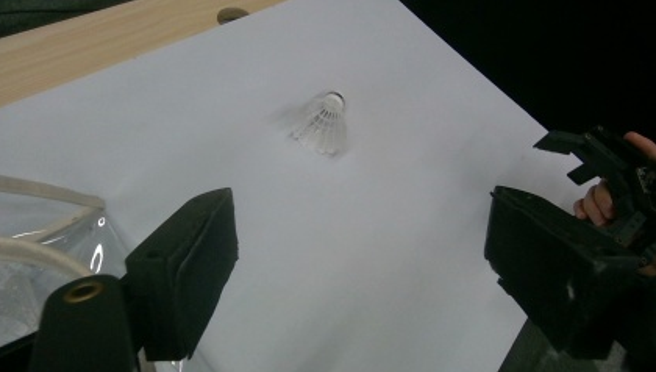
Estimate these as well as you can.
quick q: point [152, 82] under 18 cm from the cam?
no
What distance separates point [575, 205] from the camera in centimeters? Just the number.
36.8
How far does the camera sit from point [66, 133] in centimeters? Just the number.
31.8
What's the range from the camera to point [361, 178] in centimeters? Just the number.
38.3
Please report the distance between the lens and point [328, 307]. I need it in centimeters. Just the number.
31.3
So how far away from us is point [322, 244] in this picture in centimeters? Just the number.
33.8
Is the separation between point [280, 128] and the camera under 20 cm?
no
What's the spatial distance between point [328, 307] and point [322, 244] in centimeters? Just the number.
5.9
